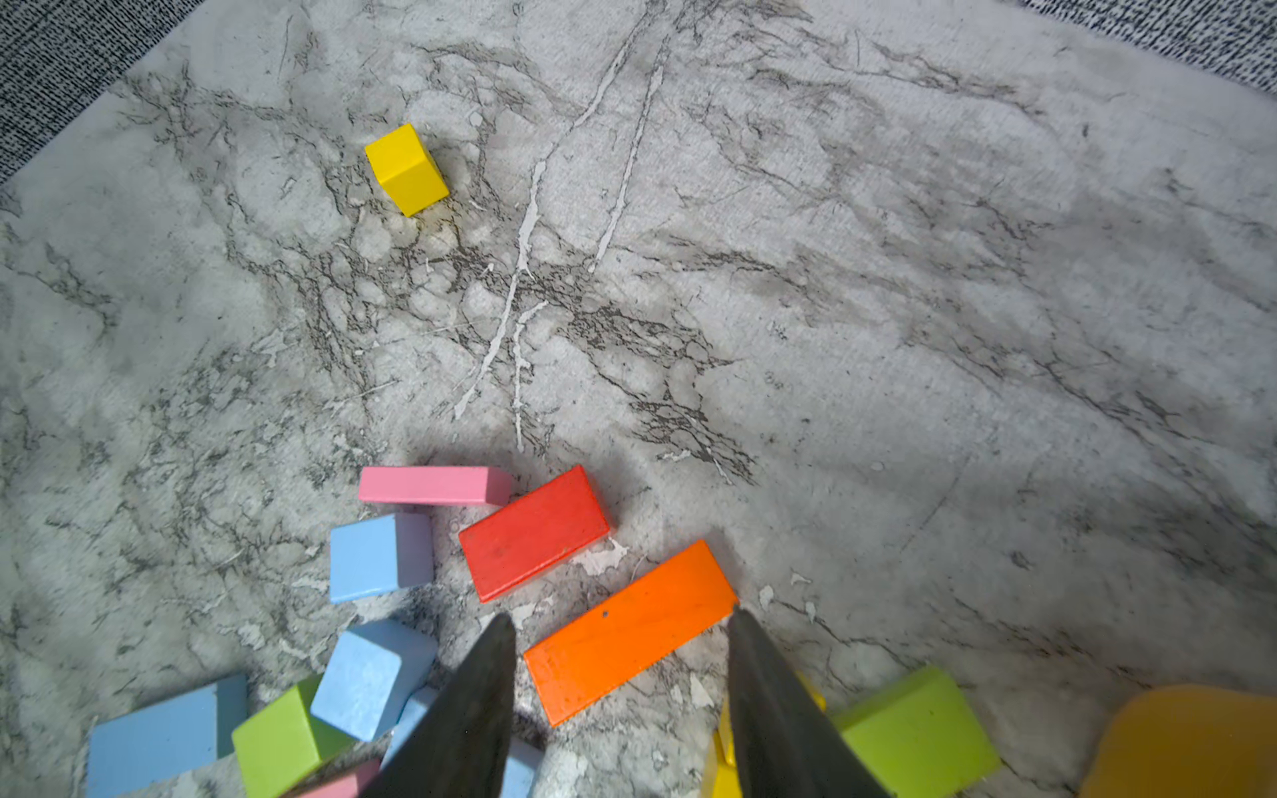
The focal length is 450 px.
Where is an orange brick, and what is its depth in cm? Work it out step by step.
Location: (629, 632)
Endpoints: (537, 691), (723, 573)
Span in the image = sqrt((723 - 537)^2 + (691 - 573)^2) = 220 px
True span: about 8.9 cm
Distance from the camera = focal length * true span / span in the image = 450 * 8.9 / 220 = 18.2 cm
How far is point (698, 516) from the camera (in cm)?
21.2
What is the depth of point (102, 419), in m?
0.27
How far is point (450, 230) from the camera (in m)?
0.28
